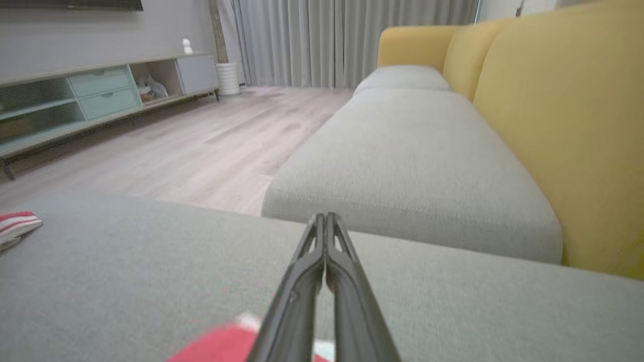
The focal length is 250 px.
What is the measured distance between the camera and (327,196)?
0.474 meters

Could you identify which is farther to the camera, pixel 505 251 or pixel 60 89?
pixel 60 89

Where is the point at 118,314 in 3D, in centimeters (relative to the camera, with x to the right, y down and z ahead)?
(-18.4, 10.3, 21.8)

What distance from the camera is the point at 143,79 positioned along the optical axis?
217.8cm

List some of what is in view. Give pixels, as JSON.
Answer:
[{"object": "red garment", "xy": [217, 346]}]

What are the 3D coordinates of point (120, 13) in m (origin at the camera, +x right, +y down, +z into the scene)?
(-1.698, -1.583, 1.976)

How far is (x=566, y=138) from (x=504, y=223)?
0.252 m

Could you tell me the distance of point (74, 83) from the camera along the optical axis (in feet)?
4.961

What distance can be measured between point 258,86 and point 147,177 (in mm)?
2779

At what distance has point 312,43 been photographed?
3.149 metres

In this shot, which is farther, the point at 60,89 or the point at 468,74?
the point at 60,89

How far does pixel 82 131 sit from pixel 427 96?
2523 millimetres

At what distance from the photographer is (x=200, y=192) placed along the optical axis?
115.5cm

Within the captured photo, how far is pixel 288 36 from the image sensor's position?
10.429 ft

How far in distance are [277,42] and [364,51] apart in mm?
1165

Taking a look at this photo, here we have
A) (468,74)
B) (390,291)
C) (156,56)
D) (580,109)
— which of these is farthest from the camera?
(156,56)

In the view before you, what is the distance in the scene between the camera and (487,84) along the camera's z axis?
1025 mm

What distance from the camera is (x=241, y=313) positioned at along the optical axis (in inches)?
8.53
